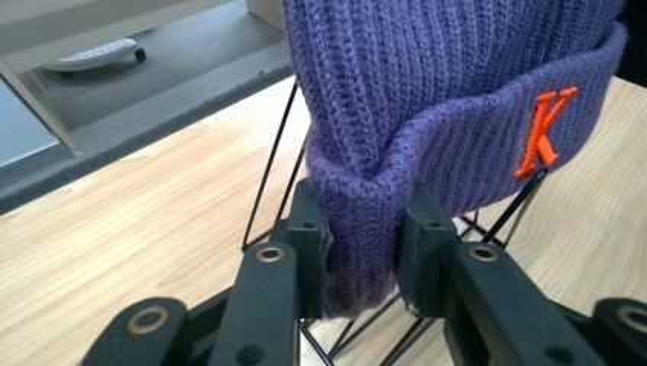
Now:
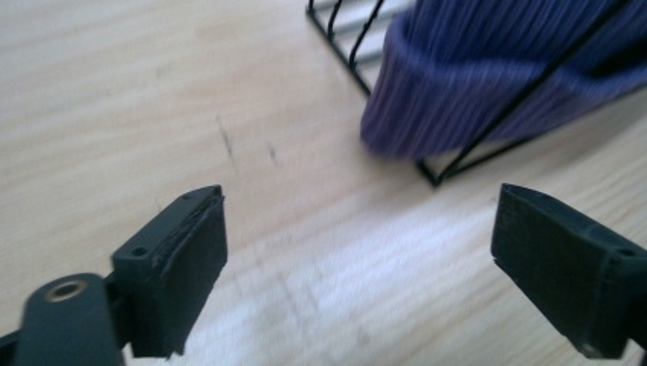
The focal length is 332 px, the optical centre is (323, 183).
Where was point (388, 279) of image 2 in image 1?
out of view
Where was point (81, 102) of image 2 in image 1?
out of view
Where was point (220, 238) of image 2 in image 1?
on the gripper
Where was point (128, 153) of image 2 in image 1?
out of view
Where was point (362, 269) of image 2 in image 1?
out of view
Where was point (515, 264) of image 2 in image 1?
on the gripper
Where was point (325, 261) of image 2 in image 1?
out of view
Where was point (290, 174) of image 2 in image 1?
out of view
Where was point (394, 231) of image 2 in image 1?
out of view
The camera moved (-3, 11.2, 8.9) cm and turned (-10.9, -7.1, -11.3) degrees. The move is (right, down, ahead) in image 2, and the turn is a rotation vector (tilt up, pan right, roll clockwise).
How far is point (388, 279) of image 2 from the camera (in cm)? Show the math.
In image 1: out of view, so can't triangulate
Estimated depth ≈ 15.0 cm
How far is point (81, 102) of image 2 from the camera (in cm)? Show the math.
In image 1: out of view, so can't triangulate
Estimated depth ≈ 20.1 cm
